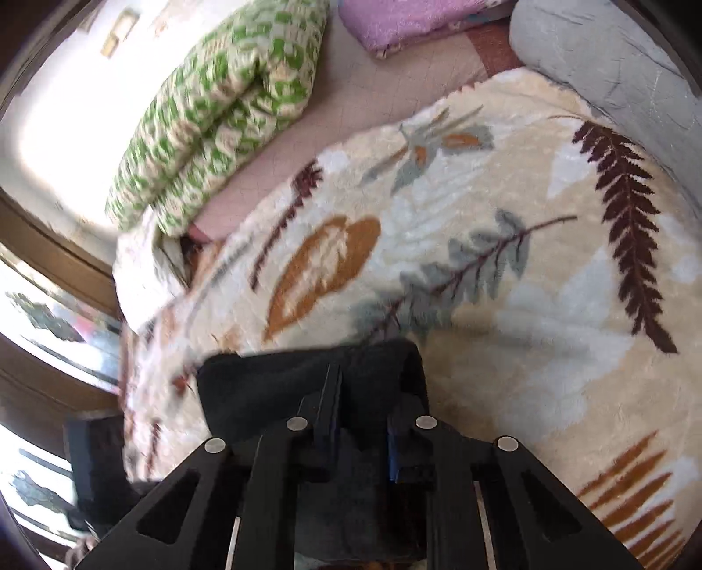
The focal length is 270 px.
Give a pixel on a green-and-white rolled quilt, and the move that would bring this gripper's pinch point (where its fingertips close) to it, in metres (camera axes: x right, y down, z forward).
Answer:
[219, 109], offset (-0.168, -0.267, 0.102)

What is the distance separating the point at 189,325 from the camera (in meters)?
0.433

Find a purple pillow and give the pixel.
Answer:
(395, 17)

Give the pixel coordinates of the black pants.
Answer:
[272,386]

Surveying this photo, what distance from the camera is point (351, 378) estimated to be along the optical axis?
0.118 metres

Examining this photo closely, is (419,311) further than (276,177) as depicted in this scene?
No

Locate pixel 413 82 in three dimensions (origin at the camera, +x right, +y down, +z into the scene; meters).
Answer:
(0.073, -0.291, 0.267)

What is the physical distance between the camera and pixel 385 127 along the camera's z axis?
308 mm

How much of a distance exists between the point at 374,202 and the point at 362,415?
0.209 m

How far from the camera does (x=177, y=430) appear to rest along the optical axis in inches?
12.37

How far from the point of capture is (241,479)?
0.065 metres

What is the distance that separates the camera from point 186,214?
417mm

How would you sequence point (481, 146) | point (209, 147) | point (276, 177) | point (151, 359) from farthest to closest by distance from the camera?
point (151, 359), point (276, 177), point (209, 147), point (481, 146)

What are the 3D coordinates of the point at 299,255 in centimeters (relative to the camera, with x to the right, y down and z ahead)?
(-6.6, -5.1, 29.3)

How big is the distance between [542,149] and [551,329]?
154 mm

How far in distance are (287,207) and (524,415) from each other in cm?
38.5

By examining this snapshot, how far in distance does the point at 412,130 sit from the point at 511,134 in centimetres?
13.5

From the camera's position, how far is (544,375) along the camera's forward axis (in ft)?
0.366

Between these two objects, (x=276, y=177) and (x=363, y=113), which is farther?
(x=276, y=177)

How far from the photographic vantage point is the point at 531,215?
0.490ft
